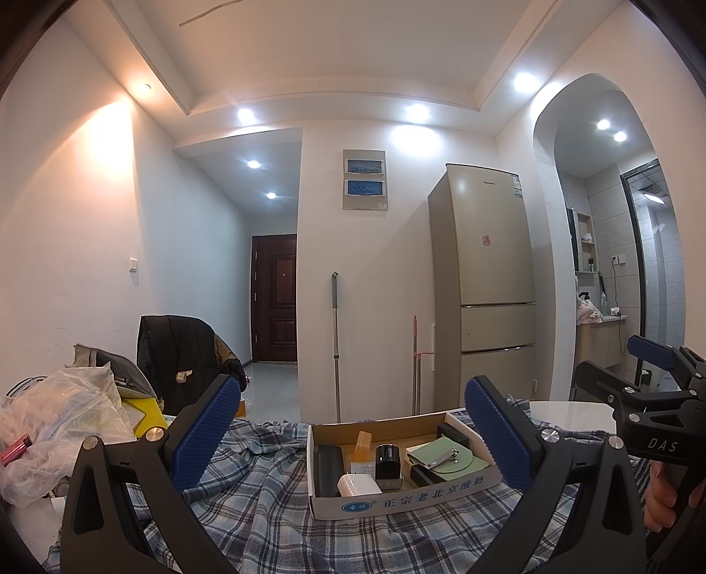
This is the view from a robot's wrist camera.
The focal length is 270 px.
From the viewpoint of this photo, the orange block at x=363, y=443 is 34.1 cm away.
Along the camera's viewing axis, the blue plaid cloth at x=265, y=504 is 22.0 cm out.
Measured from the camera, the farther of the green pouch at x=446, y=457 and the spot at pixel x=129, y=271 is the spot at pixel x=129, y=271.
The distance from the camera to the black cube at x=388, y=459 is 27.9 cm.
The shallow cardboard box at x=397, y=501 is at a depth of 22.8 cm.
